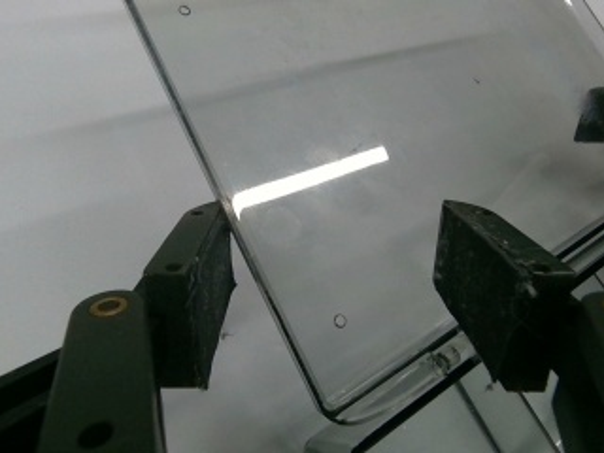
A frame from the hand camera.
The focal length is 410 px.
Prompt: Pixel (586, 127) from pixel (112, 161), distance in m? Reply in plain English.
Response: Just about 0.198 meters.

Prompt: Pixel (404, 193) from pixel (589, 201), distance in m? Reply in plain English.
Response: Just about 0.103 meters.

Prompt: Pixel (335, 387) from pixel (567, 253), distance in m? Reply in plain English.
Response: Just about 0.079 meters.

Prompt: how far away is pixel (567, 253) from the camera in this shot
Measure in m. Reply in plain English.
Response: It's about 0.120 meters away.

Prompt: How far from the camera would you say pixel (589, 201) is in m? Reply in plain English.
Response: I'd say 0.199 meters.

